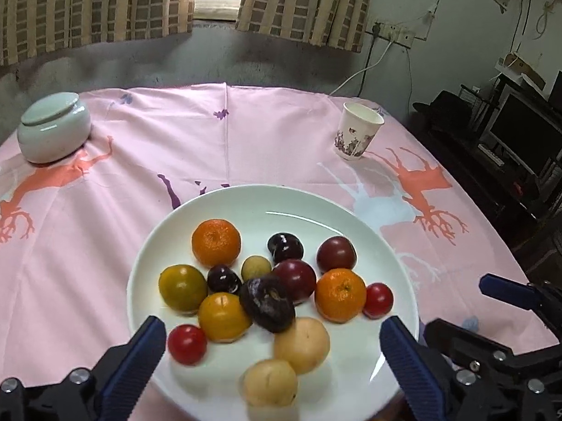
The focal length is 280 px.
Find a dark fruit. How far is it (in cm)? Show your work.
Pixel: (295, 274)
Endpoints: (284, 260), (310, 295)
Size in the image = sqrt((310 - 284)^2 + (295 - 260)^2) = 44 px
Real size: about 3.7 cm
Distance from the camera = focal length * real size / size in the image = 280 * 3.7 / 44 = 23.5 cm
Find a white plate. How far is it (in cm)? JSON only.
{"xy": [354, 384], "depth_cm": 20.6}
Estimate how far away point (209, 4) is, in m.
0.736
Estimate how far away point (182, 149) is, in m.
0.396
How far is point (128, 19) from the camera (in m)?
0.589
